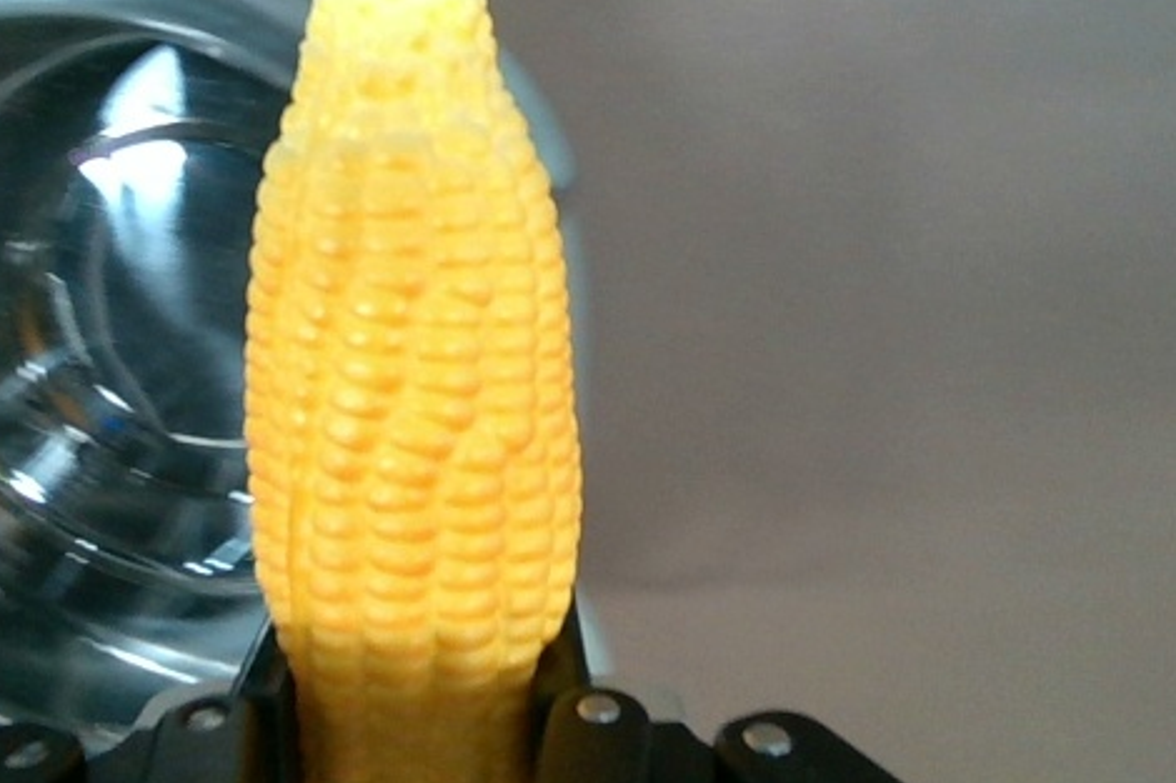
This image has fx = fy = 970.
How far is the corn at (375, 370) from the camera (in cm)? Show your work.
Physical size: about 4.1 cm
Endpoints: (245, 379), (570, 358)
Size in pixels = sqrt((570 - 245)^2 + (379 - 358)^2) = 326 px
Depth = focal length * physical size / size in pixels = 970 * 4.1 / 326 = 12.2 cm
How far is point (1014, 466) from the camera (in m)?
0.355
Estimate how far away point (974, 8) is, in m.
0.309
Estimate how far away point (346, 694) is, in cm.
12.3
